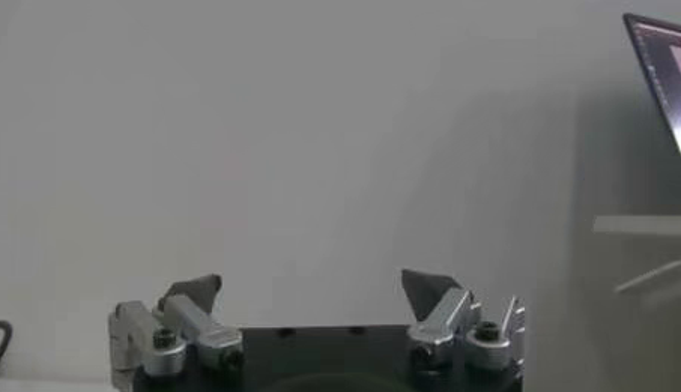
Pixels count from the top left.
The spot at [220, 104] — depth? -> 0.534 meters
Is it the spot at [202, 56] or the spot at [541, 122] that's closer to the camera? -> the spot at [202, 56]
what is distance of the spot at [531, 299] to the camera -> 0.628 meters
